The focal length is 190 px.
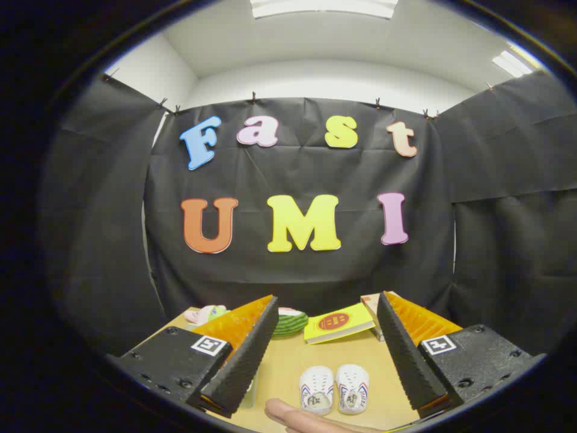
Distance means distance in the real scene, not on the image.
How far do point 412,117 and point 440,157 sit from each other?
1.294 ft

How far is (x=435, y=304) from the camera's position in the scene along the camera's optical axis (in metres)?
0.816

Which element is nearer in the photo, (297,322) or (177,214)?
(297,322)

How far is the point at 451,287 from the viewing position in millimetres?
798

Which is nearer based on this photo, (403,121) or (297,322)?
(297,322)

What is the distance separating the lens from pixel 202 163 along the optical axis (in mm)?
1007

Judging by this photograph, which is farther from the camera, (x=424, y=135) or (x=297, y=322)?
(x=424, y=135)

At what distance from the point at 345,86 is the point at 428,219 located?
1.213 meters

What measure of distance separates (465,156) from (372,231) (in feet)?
2.589

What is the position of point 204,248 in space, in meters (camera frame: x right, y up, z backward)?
(-0.458, -0.189, -0.950)

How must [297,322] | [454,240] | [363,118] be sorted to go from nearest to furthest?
[297,322] < [454,240] < [363,118]

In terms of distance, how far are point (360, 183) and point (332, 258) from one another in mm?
467

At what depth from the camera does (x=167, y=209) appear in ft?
3.208

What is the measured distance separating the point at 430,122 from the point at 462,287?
1.316 m

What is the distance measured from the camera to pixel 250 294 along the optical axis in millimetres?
898

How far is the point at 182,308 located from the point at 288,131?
1368 mm

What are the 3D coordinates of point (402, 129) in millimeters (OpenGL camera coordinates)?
(700, 661, -971)

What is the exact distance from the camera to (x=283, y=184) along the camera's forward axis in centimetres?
97.3

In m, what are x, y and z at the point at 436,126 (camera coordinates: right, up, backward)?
(1.001, 0.761, -0.922)

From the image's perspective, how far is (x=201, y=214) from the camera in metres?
0.973

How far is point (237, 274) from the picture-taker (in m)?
0.918

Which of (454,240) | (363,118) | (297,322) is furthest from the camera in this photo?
(363,118)

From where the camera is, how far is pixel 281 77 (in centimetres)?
110.2
